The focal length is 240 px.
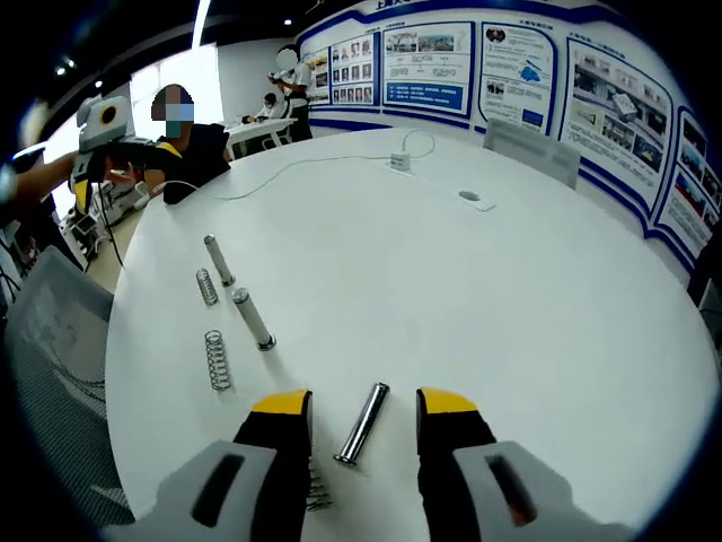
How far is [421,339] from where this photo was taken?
180mm

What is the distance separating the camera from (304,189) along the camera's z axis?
398mm

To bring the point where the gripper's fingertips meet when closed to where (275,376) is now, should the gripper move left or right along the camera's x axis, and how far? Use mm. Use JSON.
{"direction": "left", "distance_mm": 69}

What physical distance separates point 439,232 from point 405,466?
260 millimetres

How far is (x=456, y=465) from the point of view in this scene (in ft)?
0.16

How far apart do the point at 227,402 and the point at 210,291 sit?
11.9 centimetres

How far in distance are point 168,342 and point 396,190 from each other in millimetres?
393

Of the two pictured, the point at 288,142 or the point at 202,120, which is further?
the point at 202,120

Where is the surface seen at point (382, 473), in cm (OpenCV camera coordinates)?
(1.1, 11.6, 10.7)

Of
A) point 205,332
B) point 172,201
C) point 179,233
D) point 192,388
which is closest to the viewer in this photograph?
point 192,388

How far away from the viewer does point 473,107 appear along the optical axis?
1.57 metres

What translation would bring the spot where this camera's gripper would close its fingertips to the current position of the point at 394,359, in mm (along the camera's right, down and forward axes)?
(17, -3, 42)

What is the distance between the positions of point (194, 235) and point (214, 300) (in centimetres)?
18.3

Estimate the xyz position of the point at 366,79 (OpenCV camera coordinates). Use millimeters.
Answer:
(11, -2567, 2253)

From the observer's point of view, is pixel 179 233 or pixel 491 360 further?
pixel 179 233

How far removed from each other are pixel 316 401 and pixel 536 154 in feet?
3.51

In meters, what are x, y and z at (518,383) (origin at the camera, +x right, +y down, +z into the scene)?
(0.119, 0.080, 0.144)

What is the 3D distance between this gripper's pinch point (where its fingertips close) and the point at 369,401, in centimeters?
2.0

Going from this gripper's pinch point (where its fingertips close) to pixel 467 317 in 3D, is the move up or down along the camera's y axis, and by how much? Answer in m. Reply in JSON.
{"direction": "up", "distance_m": 0.029}

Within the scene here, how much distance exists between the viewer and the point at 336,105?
9.679 feet

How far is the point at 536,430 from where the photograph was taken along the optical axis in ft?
0.37

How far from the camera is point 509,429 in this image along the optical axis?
0.390 feet

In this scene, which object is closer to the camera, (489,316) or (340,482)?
(340,482)

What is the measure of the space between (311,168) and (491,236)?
40.2 cm

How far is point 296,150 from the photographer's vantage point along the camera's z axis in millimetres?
652

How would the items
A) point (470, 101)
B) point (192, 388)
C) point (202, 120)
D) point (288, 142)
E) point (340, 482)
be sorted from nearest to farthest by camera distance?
point (340, 482) < point (192, 388) < point (470, 101) < point (288, 142) < point (202, 120)

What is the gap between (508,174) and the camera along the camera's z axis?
528 millimetres
